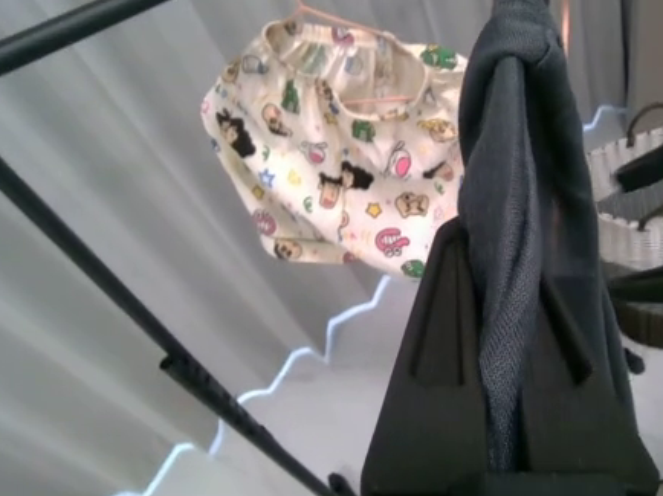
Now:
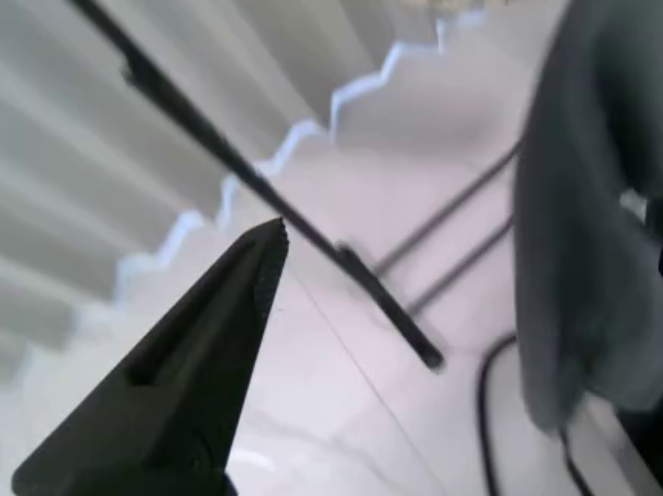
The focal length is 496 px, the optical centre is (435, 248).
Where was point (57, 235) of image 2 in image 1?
[47, 479]
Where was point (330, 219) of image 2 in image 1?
[319, 446]
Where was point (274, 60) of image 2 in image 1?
[277, 299]
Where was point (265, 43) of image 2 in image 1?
[270, 286]
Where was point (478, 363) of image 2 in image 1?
out of view
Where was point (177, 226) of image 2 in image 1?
[169, 458]
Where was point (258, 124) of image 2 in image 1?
[262, 354]
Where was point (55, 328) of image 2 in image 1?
out of view
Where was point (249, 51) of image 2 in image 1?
[256, 293]
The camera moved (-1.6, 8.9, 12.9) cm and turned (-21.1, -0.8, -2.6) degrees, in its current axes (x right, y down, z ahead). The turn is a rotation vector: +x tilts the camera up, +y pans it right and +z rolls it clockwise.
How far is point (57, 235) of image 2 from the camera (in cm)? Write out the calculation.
Match in image 1: (47, 479)
Lens distortion: too large to triangulate
Depth by eye ≈ 122.9 cm
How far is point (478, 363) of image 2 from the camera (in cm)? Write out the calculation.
Match in image 1: out of view, so can't triangulate
Depth by eye ≈ 104.3 cm
